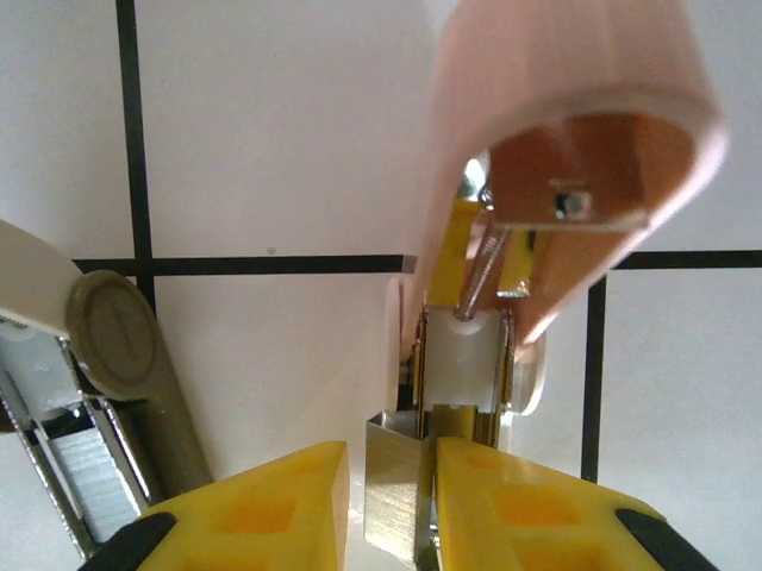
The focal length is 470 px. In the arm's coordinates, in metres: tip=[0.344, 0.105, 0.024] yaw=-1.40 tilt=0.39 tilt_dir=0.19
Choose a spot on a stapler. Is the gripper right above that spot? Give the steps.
Stapler: pixel (458, 358)
Spot straight below the gripper: (391, 463)
Offset right in the image ≈ 0.012 m
Offset up in the image ≈ 0.022 m
Image right, in the arm's axes = (cos(yaw), sin(yaw)) = (cos(-1.40), sin(-1.40)) = (0.170, -0.985)
Image up, in the arm's axes = (-sin(yaw), cos(yaw)) = (0.985, 0.170)
Move = offset right · image right + offset up · image up = 0.012 · (0.170, -0.985) + 0.022 · (0.985, 0.170) = (0.024, -0.008) m
Target = tip + move = (0.344, 0.105) + (0.024, -0.008) = (0.368, 0.097) m
Distance to move = √(0.024² + (-0.008)²) = 0.025 m
Lined up (within 0.02 m)? 0.025 ≥ 0.02, so no
